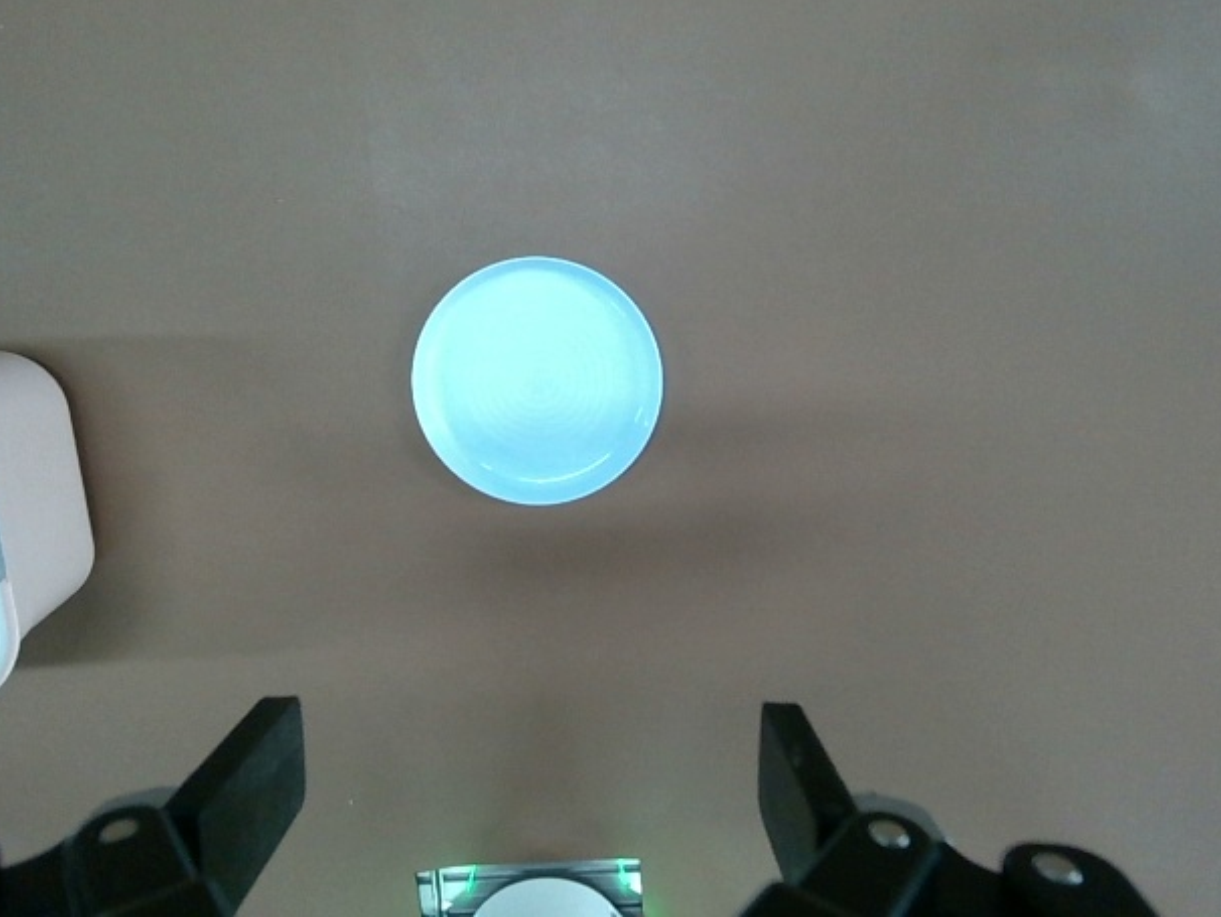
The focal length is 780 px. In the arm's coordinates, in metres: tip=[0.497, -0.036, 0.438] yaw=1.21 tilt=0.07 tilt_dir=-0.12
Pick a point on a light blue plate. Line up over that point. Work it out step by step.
Light blue plate: at (536, 379)
Spot straight below the gripper: (561, 408)
Gap right in the image ≈ -0.018 m
Gap up in the image ≈ 0.023 m
Image right, in the arm's axes = (cos(yaw), sin(yaw)) = (cos(1.21), sin(1.21)) = (0.353, 0.936)
Image up, in the arm's axes = (-sin(yaw), cos(yaw)) = (-0.936, 0.353)
Move = gap right × image right + gap up × image up = -0.018 × (0.353, 0.936) + 0.023 × (-0.936, 0.353) = (-0.028, -0.009) m
New position = tip + move = (0.497, -0.036) + (-0.028, -0.009) = (0.469, -0.045) m
Distance to move = √((-0.028)² + (-0.009)²) = 0.029 m
Already lined up (within 0.02 m)? 0.029 ≥ 0.02, so no
